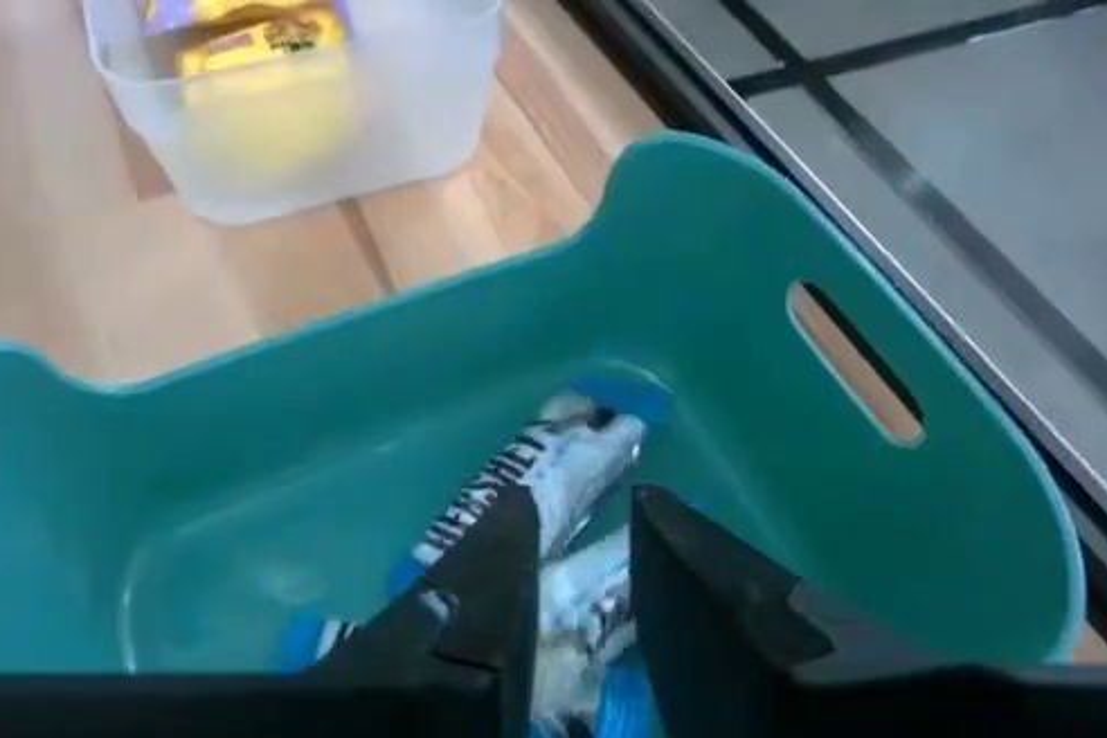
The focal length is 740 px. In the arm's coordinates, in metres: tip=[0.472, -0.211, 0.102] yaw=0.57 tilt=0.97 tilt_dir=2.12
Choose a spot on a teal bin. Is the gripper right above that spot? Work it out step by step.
Teal bin: pixel (111, 527)
Where the gripper would land: (562, 670)
Gap right in the image ≈ -0.114 m
Gap up in the image ≈ 0.032 m
Image right, in the arm's axes = (cos(yaw), sin(yaw)) = (cos(0.57), sin(0.57)) = (0.842, 0.540)
Image up, in the arm's axes = (-sin(yaw), cos(yaw)) = (-0.540, 0.842)
Move = gap right × image right + gap up × image up = -0.114 × (0.842, 0.540) + 0.032 × (-0.540, 0.842) = (-0.113, -0.035) m
Goal = tip + move = (0.472, -0.211) + (-0.113, -0.035) = (0.359, -0.246) m
Length of the move = √((-0.113)² + (-0.035)²) = 0.118 m
Lined up (within 0.02 m)? 0.118 ≥ 0.02, so no
